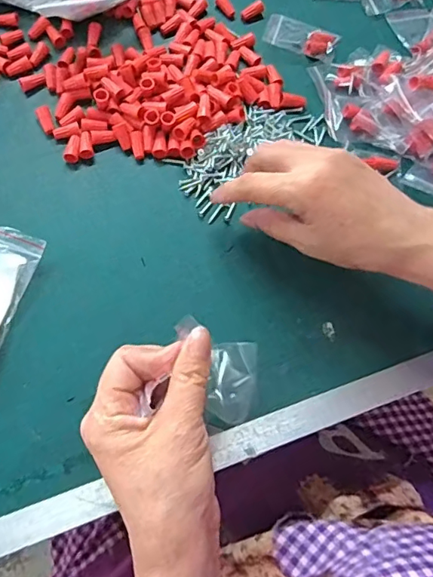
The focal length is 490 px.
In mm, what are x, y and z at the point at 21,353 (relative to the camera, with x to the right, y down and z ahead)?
(-134, 43, 334)

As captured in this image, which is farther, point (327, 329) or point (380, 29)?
point (380, 29)

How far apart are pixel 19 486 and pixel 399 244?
276 millimetres

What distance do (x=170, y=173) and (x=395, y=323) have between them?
0.666ft

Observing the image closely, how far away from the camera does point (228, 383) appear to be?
303 millimetres

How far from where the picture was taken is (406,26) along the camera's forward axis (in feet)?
1.492

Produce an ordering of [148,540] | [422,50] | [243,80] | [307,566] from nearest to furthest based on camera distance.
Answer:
1. [148,540]
2. [307,566]
3. [243,80]
4. [422,50]

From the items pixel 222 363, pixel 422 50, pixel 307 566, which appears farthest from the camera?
pixel 422 50

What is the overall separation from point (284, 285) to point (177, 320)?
0.280 feet

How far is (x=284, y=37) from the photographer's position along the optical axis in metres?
0.442

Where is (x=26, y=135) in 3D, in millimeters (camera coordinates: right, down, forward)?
(-159, -128, 380)

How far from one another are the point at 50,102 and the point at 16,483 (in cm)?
28.9

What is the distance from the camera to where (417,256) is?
308mm

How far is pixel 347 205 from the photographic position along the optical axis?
0.987ft

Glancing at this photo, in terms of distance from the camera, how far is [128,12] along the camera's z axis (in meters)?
0.413

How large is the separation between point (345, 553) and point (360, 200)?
8.63 inches

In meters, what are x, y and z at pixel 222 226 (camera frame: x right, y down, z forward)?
(0.004, -0.050, 0.385)

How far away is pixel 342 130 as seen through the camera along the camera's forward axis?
1.370 ft

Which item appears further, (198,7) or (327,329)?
(198,7)

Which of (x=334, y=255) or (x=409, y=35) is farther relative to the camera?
(x=409, y=35)

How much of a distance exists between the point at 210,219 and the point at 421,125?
0.651 feet

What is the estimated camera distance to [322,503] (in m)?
0.408

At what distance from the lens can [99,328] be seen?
351 millimetres
